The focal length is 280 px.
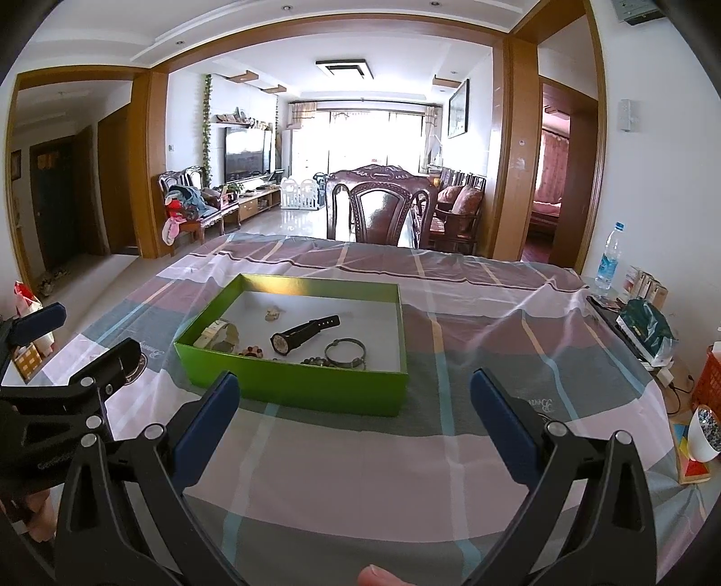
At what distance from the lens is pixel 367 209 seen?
3.560ft

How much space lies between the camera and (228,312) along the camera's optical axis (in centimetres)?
42.0

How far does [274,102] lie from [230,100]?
153.8 cm

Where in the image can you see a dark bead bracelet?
[312, 360]

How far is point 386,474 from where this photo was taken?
0.768ft

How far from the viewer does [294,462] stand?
0.794 ft

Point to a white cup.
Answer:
(699, 435)

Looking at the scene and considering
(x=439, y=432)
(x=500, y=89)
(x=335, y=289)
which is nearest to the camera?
(x=439, y=432)

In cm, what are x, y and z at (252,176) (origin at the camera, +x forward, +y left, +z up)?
(438.0, 185.3, 205.8)

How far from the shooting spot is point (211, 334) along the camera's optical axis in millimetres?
330

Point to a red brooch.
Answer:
(252,350)

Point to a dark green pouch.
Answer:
[647,326]

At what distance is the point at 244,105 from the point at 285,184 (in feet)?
5.634

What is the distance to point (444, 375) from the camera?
0.363 metres

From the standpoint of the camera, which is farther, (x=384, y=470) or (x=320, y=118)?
(x=320, y=118)

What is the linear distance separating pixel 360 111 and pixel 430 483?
244.33 inches

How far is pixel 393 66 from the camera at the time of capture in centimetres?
305.3

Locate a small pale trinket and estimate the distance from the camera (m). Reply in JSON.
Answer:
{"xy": [272, 313], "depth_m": 0.466}

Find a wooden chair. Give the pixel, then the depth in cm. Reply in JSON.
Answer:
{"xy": [383, 211], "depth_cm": 107.8}

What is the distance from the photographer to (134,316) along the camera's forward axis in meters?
0.438

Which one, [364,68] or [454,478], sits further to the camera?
[364,68]

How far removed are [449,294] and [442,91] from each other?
5014 millimetres

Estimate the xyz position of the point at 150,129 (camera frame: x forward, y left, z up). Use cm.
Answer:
(204.4, 231.2, 183.5)
